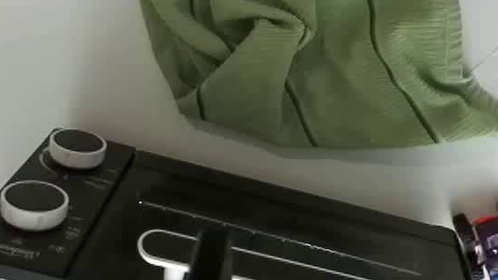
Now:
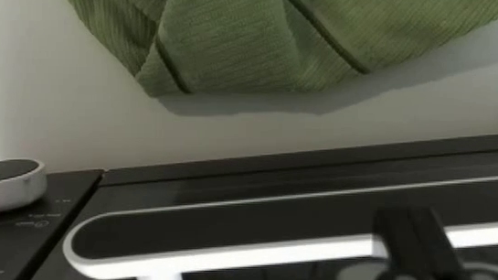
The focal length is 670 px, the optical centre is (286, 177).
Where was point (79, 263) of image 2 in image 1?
[144, 255]
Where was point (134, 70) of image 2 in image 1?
[176, 96]
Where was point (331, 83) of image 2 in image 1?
[293, 145]
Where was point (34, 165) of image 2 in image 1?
[100, 143]
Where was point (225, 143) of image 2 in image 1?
[216, 154]
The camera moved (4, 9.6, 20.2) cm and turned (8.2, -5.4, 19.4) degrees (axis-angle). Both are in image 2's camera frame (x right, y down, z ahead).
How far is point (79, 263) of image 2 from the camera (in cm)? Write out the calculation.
In image 1: (144, 255)
Lens distortion: small
Corrected for the turn = (144, 255) rotated by (-8.2, 5.4, -19.4) degrees = (255, 384)
Shift in x = 255 - 79 = 176 px
Pixels from centre = 255 - 286 = -31 px
Depth = (focal length × move right - pixels from centre × move ahead) / shift = (670 × 4 - (-31) × 20.2) / 176 = (2680 - (-626.2)) / 176 = 3306.2 / 176 = 18.8 cm
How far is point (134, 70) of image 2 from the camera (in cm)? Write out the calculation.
In image 1: (176, 96)
Lens distortion: small
Corrected for the turn = (176, 96) rotated by (-8.2, 5.4, -19.4) degrees = (235, 221)
Shift in y = 221 - 70 = 151 px
Pixels from centre = 221 - 177 = 44 px
Depth = (focal length × move down - pixels from centre × move ahead) / shift = (670 × 9.6 - 44 × 20.2) / 151 = (6432 - 888.8) / 151 = 5543.2 / 151 = 36.7 cm
